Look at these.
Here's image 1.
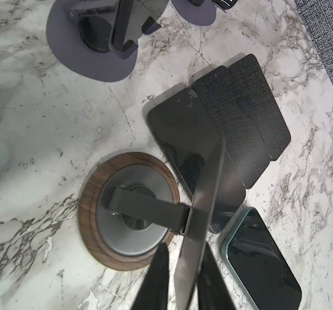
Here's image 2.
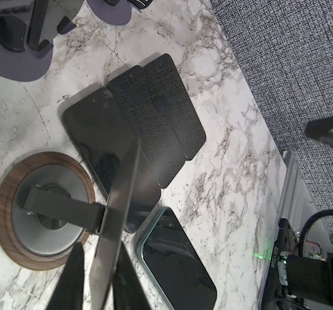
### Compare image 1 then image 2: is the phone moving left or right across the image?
left

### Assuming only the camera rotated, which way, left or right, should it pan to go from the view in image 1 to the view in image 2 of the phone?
right

